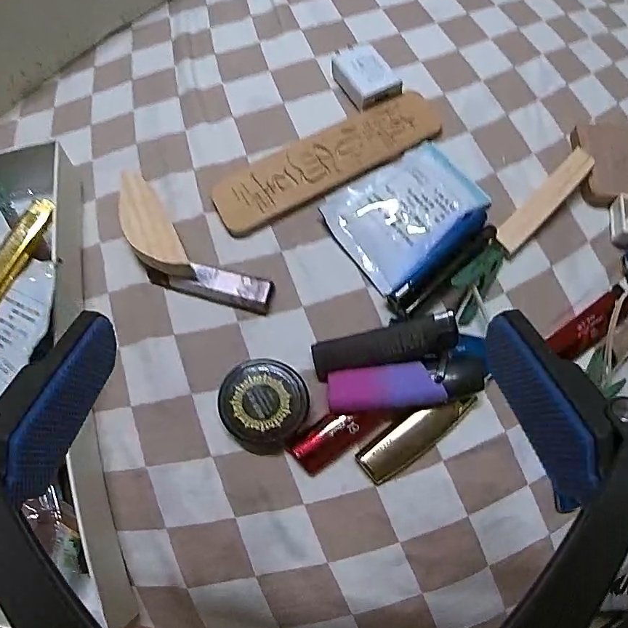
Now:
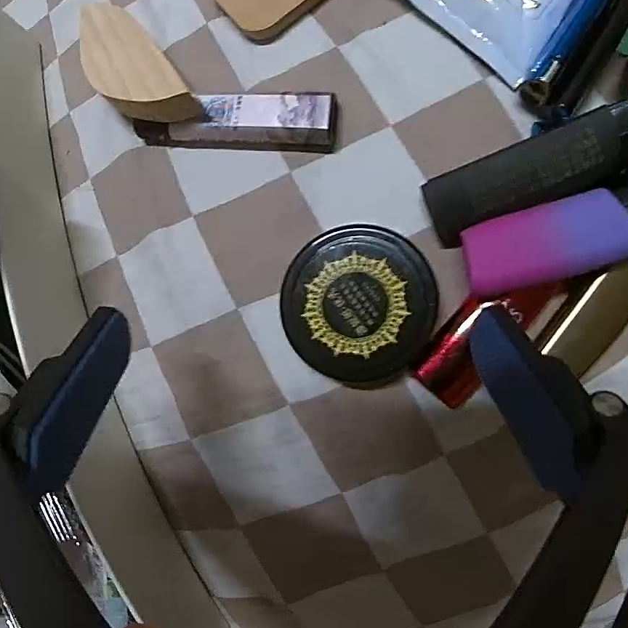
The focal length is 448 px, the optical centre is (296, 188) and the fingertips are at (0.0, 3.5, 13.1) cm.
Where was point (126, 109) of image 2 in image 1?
[143, 258]
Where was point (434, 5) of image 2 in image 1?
[345, 236]
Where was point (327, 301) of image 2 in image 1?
[245, 397]
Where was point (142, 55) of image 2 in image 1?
[162, 227]
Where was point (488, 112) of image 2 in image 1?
[364, 307]
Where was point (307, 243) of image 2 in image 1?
[239, 363]
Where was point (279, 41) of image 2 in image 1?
[247, 239]
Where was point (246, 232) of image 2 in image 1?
[205, 350]
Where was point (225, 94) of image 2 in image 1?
[208, 266]
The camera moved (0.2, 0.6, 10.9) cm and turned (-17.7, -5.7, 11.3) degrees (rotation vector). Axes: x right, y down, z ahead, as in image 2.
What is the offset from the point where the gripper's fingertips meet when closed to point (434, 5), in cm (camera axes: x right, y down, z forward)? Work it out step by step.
In image 1: (345, 236)
Lens distortion: too large to triangulate
Depth by eye ≈ 15.1 cm
Right of the camera ≈ 5.1 cm
Down from the camera ≈ -6.8 cm
Offset = (right, down, depth) - fingertips = (5.1, -6.8, 15.1) - (0.0, 3.5, 13.1) = (5.1, -10.3, 2.0) cm
Would closing now pinch that exact spot? no
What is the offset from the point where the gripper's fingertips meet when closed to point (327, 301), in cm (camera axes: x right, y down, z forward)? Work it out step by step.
In image 1: (245, 397)
Lens distortion: too large to triangulate
Depth by eye ≈ 13.0 cm
Right of the camera = (x - centre x) · depth / focal length = (327 - 296) · 13.0 / 448 = 0.9 cm
Down from the camera = (y - centre y) · depth / focal length = (301 - 188) · 13.0 / 448 = 3.3 cm
Offset = (right, down, depth) - fingertips = (0.9, 3.3, 13.0) - (0.0, 3.5, 13.1) = (0.9, -0.2, -0.1) cm
Would closing now pinch that exact spot? yes
